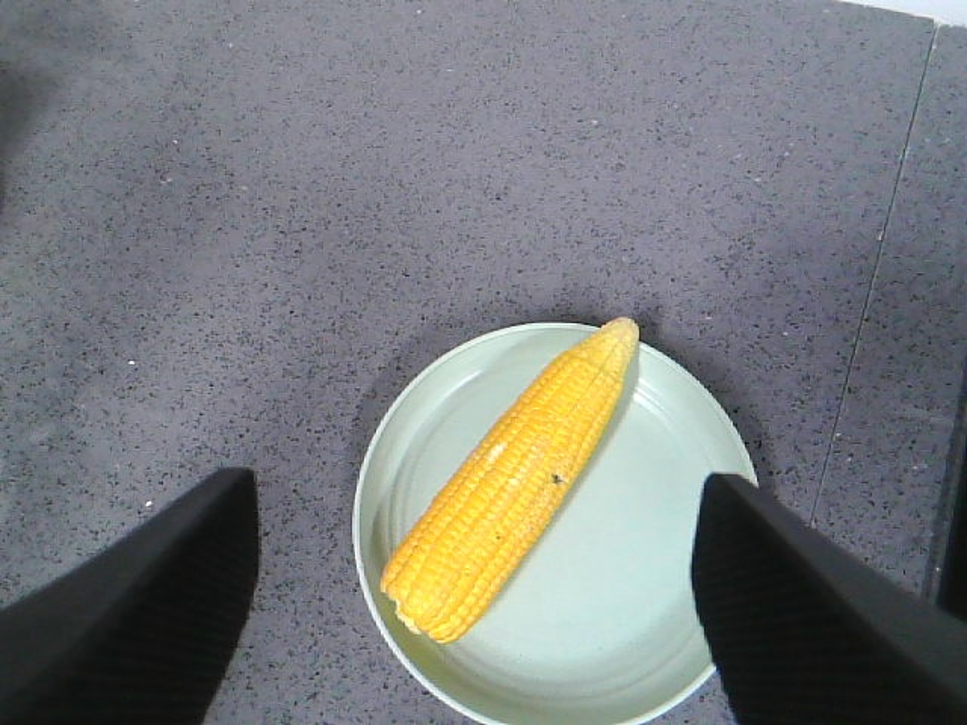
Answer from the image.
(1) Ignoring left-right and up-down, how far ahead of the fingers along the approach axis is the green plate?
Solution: 7.0 in.
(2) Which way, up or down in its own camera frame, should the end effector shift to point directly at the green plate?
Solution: Down.
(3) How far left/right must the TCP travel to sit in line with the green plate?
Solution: Right 2.0 in.
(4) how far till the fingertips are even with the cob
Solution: 7.0 in.
